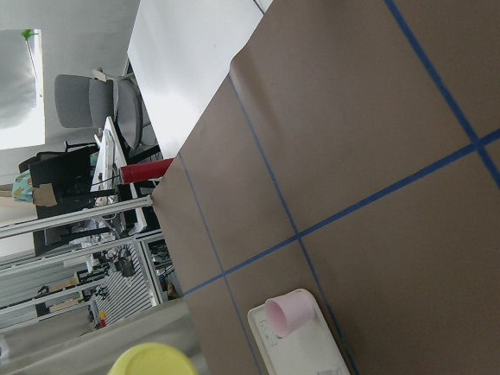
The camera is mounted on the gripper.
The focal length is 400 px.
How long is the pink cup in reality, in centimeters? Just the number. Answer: 9.8
